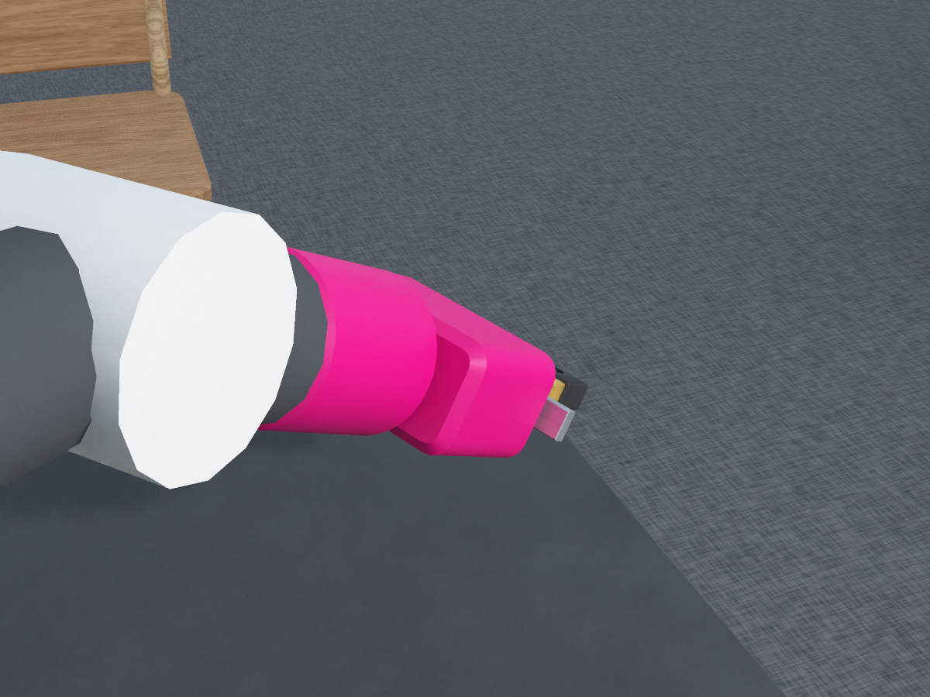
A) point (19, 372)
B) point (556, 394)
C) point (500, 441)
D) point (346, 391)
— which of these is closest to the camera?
point (19, 372)

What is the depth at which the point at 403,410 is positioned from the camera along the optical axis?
0.481 metres

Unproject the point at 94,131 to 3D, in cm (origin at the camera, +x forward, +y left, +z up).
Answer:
(203.4, 55.8, 32.7)

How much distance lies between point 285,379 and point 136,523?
1.055 ft

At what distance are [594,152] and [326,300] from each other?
2.766 m

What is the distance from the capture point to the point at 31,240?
345 mm

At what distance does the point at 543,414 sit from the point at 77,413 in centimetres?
23.4

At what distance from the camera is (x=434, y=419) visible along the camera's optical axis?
48.6 cm

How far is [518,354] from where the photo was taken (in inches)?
19.93

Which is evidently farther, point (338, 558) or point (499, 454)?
point (338, 558)

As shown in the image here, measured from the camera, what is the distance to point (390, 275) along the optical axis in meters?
0.488

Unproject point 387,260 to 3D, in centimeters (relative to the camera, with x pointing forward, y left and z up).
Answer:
(267.2, 15.4, 17.4)

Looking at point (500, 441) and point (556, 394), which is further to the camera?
point (556, 394)

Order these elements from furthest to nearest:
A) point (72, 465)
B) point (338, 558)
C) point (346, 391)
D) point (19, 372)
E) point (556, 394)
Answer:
point (72, 465) → point (338, 558) → point (556, 394) → point (346, 391) → point (19, 372)

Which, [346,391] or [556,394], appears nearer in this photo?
[346,391]

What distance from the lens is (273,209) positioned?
2866mm

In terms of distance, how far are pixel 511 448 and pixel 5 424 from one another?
0.250 m

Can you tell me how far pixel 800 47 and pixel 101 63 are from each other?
2281mm

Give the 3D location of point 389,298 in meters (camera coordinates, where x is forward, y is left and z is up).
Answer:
(0.467, 0.026, 0.017)

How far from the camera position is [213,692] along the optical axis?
60.7 centimetres

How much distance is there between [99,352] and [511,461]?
0.442 metres

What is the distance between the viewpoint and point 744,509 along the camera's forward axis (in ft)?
6.584

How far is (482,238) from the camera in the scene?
275.7 cm
